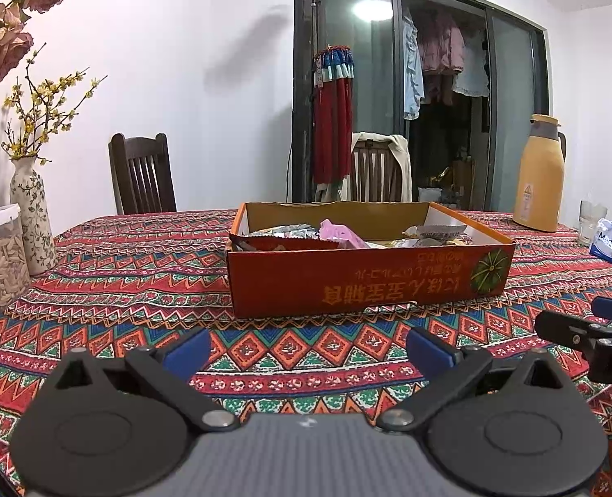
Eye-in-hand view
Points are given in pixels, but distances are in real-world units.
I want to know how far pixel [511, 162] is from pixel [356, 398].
~276 centimetres
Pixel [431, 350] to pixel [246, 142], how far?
~195 centimetres
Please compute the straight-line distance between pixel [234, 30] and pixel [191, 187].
~109 centimetres
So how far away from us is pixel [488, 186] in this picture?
~224 centimetres
